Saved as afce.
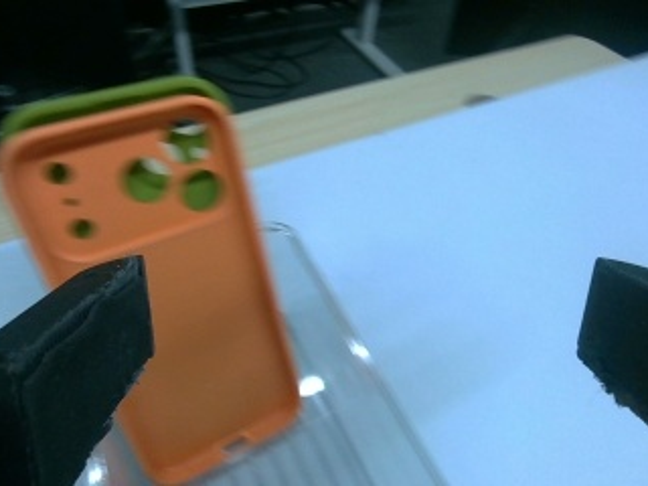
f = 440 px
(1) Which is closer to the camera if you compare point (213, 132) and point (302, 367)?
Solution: point (213, 132)
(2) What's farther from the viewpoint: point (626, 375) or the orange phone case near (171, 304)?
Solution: orange phone case near (171, 304)
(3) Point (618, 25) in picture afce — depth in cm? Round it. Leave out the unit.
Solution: 111
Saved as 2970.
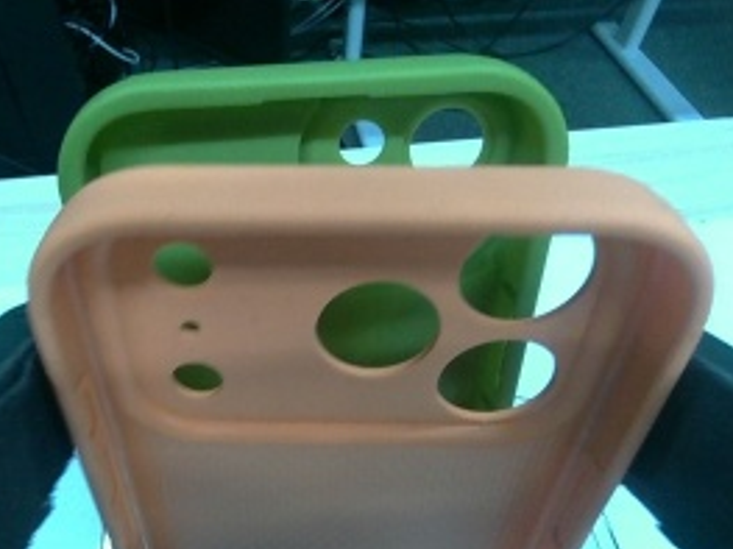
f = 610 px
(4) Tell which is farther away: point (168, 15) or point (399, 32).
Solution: point (399, 32)
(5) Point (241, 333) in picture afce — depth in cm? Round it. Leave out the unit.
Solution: 19
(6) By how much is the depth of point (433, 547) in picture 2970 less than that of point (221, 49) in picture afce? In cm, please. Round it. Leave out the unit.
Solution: 170
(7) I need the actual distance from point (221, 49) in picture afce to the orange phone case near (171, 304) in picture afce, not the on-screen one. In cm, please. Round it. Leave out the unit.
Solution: 185
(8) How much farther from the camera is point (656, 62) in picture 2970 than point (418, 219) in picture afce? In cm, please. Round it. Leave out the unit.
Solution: 148
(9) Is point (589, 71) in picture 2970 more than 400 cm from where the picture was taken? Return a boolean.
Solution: false
